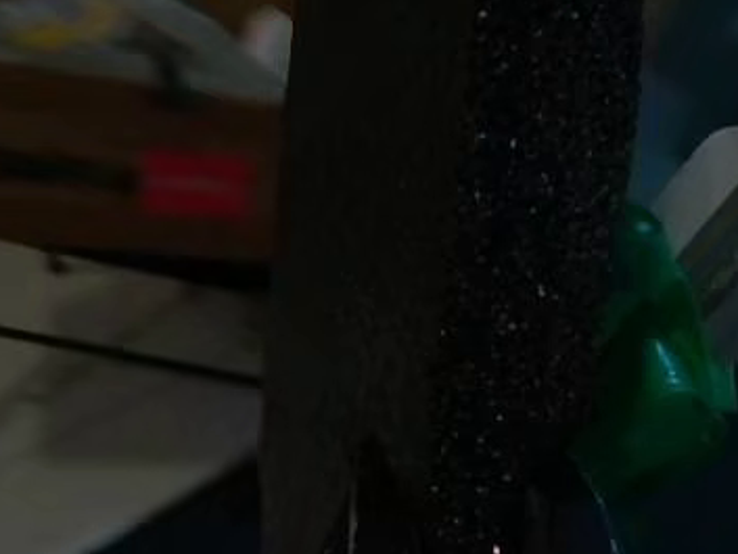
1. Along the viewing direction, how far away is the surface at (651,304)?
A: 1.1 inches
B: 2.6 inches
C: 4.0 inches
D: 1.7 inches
C
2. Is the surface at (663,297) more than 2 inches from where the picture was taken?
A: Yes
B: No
A
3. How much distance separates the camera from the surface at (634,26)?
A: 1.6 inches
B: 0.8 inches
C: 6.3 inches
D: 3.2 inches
D
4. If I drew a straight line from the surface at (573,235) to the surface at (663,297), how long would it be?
1.1 inches
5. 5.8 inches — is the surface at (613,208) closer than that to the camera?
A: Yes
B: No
A
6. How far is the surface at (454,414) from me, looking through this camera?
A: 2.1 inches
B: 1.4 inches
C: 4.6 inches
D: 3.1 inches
D
